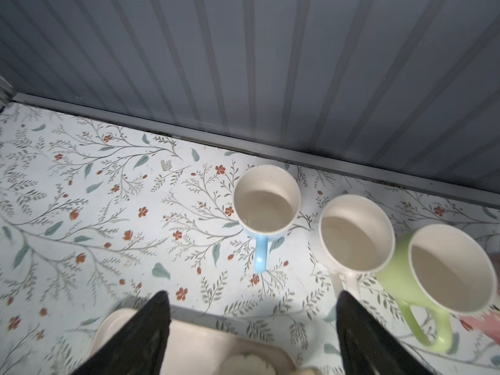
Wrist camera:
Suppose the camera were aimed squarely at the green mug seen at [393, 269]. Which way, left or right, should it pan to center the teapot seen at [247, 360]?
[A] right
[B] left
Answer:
[B]
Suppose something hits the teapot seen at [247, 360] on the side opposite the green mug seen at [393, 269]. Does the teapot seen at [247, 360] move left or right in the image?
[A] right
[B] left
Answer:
[A]
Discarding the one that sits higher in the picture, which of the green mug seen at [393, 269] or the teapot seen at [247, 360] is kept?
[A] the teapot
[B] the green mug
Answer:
[A]
